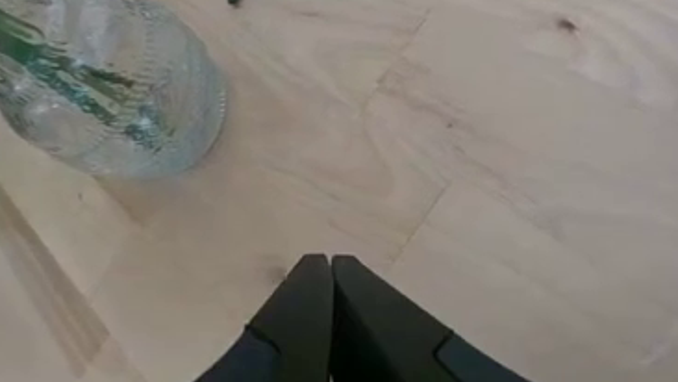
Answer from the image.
camera range to point [465, 186]	8.0 inches.
distance point [208, 78] to point [130, 373]	5.1 inches.
point [13, 82] → point [606, 36] length	7.6 inches.
